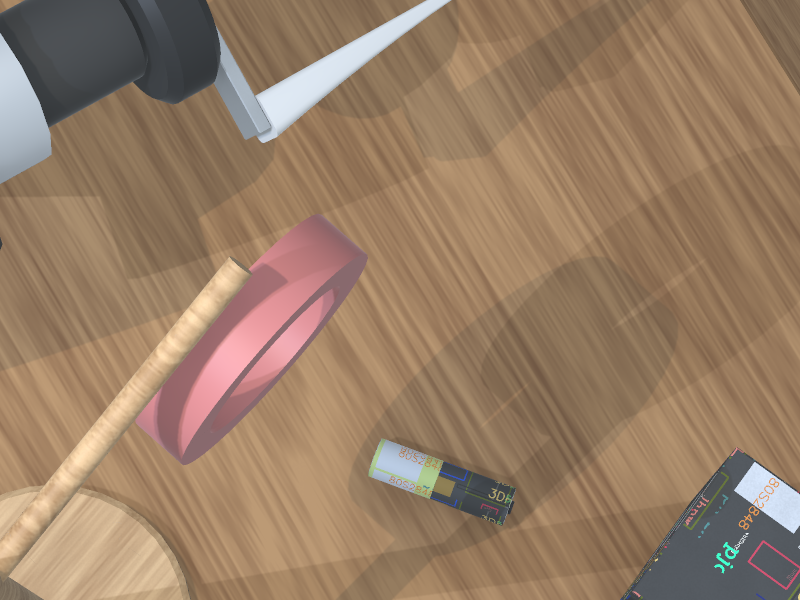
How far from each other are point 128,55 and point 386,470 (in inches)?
10.61

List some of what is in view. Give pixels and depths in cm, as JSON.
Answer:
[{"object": "battery", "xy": [442, 482], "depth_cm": 151.7}]

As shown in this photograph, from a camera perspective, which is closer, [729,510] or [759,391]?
[729,510]

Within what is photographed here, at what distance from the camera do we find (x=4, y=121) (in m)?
1.309

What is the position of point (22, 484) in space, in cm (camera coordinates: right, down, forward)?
(-17.1, 8.4, 153.6)

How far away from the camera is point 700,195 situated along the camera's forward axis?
1555 millimetres

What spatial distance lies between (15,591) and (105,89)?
202 mm

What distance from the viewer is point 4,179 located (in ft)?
4.364

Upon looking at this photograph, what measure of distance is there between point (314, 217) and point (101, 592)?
0.282 metres

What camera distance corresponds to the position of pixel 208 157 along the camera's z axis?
155.9 cm

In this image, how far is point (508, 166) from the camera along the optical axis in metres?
1.558

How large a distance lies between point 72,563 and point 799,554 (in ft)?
1.202

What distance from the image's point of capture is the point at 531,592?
152.7 centimetres

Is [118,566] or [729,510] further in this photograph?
[118,566]

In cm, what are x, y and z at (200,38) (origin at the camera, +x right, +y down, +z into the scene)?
(-7.9, -10.3, 133.4)

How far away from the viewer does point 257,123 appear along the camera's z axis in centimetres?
136.2

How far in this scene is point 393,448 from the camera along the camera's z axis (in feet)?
4.991
